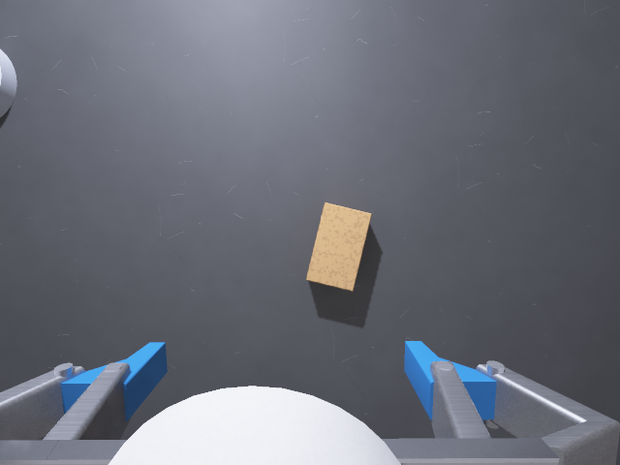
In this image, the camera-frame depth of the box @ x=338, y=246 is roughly 30.8 cm.
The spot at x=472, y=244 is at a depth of 33.9 cm.
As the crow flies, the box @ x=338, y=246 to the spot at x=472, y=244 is 14.5 cm.
